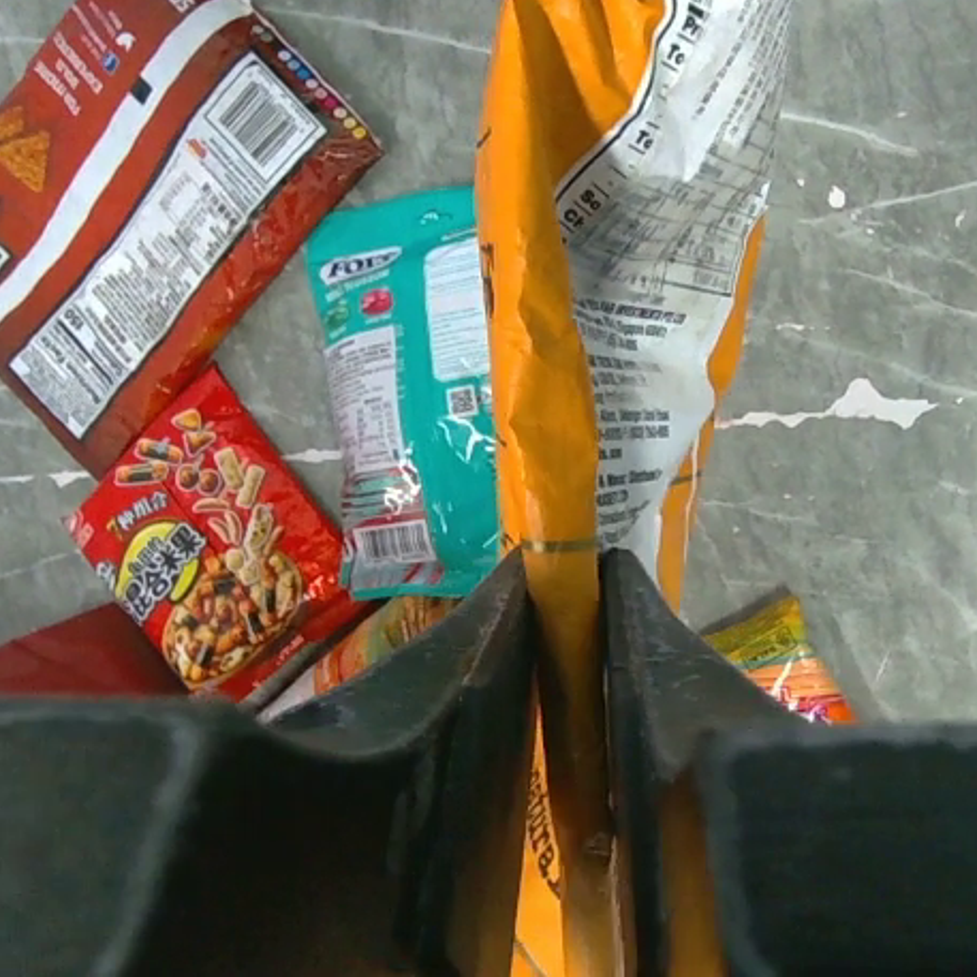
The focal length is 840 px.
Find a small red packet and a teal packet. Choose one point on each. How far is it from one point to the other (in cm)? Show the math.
Small red packet: pixel (206, 541), depth: about 38.4 cm
Teal packet: pixel (411, 422), depth: about 34.5 cm
Gap across the image: about 11.7 cm
Depth gap = 38.4 - 34.5 = 3.9 cm
Total distance = sqrt(gap across the image^2 + depth gap^2) = sqrt(11.7^2 + 3.9^2) = 12.3 cm
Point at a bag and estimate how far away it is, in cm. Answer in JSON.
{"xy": [621, 249], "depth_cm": 13.2}
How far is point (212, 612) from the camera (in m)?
0.38
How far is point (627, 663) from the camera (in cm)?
9.0
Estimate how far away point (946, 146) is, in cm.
31.5
